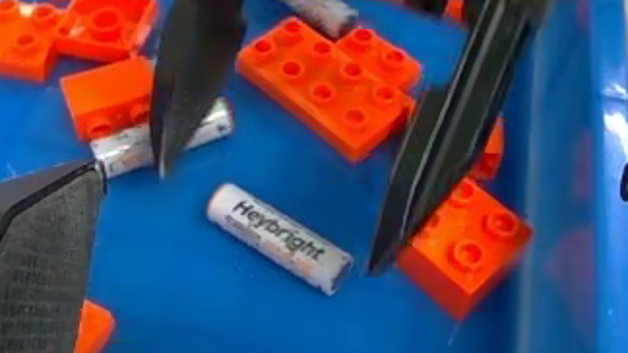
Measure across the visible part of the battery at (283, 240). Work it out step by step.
Actual size ≈ 4.6 cm
Edges: (214, 196), (342, 278)
Apparent size = sqrt((342 - 214)^2 + (278 - 196)^2) = 152 px
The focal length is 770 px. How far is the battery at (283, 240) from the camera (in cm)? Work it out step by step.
Distance = focal length * actual size / apparent size = 770 * 4.6 / 152 = 23.3 cm
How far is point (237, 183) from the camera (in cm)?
24.8
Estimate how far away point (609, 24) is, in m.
0.221
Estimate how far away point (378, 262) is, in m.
0.195
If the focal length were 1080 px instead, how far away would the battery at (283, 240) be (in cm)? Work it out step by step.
Distance = focal length * actual size / apparent size = 1080 * 4.6 / 152 = 32.7 cm
